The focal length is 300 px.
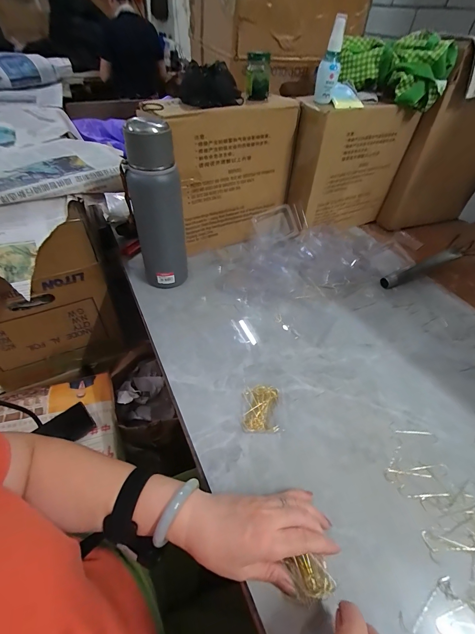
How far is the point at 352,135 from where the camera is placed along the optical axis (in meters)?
0.597

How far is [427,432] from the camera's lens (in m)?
0.412

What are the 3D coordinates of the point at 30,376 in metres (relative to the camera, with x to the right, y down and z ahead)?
(-0.545, 0.156, 0.781)

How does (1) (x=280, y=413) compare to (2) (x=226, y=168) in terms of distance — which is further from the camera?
(2) (x=226, y=168)

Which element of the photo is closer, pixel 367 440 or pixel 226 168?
pixel 367 440

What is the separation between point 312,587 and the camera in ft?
0.911

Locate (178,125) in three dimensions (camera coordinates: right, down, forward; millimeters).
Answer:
(-97, -311, 482)

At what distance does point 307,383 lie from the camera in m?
0.456

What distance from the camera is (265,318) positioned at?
55.0 cm

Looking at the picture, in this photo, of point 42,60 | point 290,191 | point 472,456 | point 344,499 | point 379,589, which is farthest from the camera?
point 42,60

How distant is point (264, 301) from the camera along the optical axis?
577mm

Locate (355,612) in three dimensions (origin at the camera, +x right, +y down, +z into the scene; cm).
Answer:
(9.6, 24.1, 24.2)

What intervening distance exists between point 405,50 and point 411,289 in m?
0.461

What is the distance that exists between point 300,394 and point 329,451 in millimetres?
86

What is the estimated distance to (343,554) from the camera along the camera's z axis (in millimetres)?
314

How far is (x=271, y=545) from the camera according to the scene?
0.272 meters

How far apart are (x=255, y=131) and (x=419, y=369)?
0.517 m

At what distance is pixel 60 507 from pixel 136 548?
92 mm

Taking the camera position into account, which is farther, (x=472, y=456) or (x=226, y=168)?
(x=226, y=168)

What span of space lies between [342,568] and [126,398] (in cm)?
55.1

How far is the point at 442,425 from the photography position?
1.382 ft

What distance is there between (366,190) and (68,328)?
2.661 ft

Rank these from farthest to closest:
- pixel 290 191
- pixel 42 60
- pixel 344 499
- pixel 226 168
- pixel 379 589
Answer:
pixel 42 60
pixel 290 191
pixel 226 168
pixel 344 499
pixel 379 589
